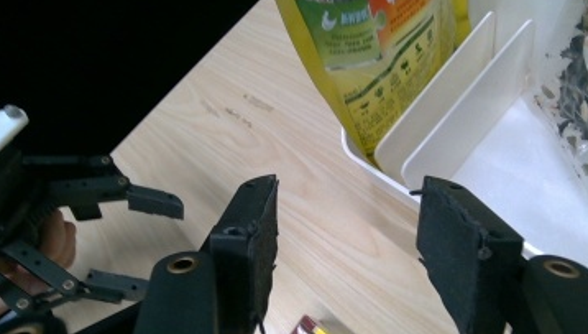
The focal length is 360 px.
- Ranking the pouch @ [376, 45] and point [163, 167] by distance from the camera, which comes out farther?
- point [163, 167]
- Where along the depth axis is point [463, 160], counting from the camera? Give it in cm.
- roughly 24.5 cm
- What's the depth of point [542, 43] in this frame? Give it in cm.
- roughly 21.0 cm
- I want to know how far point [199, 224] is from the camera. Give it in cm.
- roughly 33.1 cm
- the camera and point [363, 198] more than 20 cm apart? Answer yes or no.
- yes
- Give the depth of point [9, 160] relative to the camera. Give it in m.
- roughly 0.235 m
